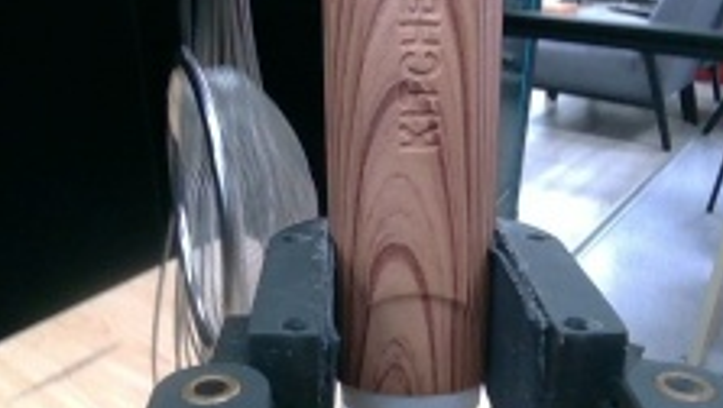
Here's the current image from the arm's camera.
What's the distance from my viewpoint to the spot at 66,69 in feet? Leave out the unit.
4.1
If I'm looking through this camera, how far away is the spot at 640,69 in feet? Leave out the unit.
9.9
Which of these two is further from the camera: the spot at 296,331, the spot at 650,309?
spot at 650,309
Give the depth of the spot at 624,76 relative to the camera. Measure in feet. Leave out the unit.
10.0
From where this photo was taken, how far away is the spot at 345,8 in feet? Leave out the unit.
0.3
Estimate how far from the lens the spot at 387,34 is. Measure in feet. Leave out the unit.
0.3
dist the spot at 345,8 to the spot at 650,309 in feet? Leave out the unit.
6.4
